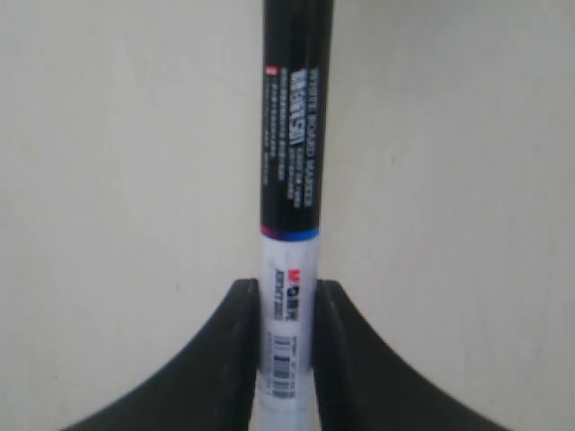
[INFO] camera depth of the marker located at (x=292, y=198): 9 cm.
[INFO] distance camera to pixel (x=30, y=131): 18 cm.
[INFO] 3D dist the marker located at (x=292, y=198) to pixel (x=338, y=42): 6 cm.
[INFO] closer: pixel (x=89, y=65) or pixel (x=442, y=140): Pixel (x=442, y=140).
